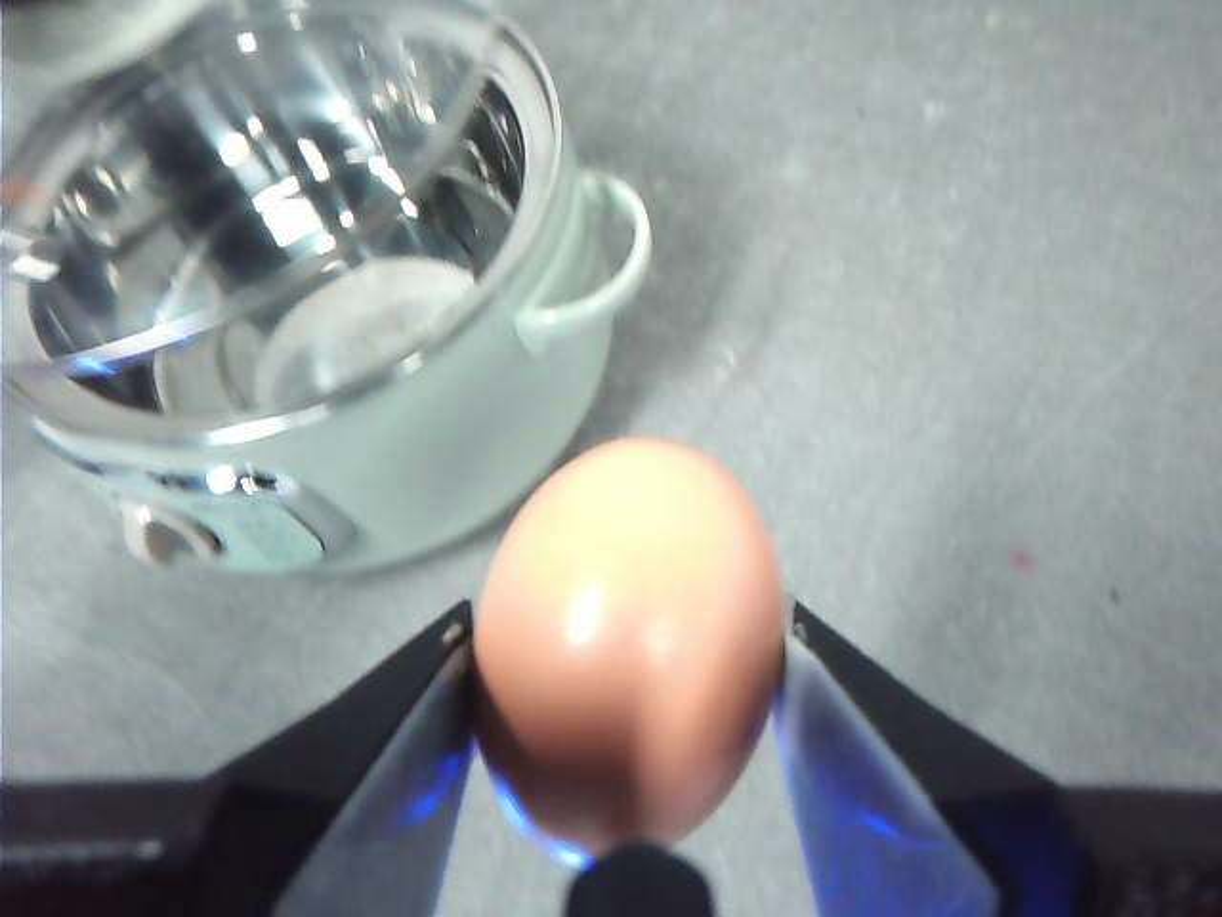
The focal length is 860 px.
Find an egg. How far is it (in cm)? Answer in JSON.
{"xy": [631, 612], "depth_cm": 10.0}
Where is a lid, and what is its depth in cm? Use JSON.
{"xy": [287, 151], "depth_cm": 42.5}
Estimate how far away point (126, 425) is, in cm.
29.1
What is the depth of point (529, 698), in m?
0.102
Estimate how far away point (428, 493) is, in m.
0.338
